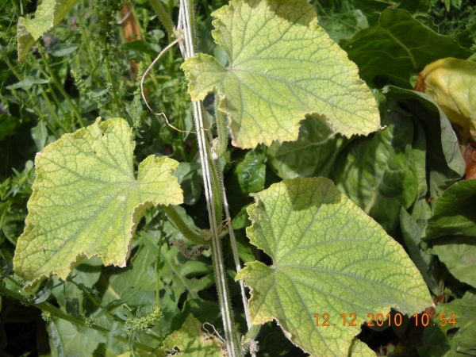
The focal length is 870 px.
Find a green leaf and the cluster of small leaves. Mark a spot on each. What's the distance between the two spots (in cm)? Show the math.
Green leaf: pixel (90, 199), depth ≈ 69.7 cm
Cluster of small leaves: pixel (143, 322), depth ≈ 72.2 cm
Offset in the image plane ≈ 11.0 cm
Depth offset = 72.2 - 69.7 = 2.5 cm
Straight-line distance = sqrt(offset in the image plane^2 + depth offset^2) = sqrt(11.0^2 + 2.5^2) = 11.3 cm
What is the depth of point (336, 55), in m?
0.681
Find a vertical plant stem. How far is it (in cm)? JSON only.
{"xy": [159, 264], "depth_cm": 81.1}
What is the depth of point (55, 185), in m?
0.708
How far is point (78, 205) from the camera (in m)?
0.696
